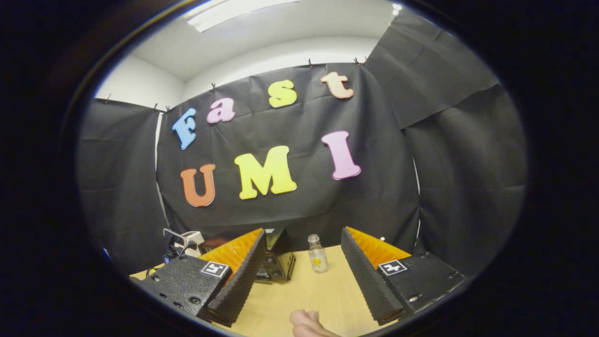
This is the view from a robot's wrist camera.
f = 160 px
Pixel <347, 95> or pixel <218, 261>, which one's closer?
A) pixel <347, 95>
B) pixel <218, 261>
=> B
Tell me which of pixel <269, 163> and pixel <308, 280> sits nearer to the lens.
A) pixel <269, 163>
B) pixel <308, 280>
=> B
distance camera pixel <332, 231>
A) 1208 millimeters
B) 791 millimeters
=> B
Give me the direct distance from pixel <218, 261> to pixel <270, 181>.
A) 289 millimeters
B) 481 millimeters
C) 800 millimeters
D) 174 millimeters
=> C
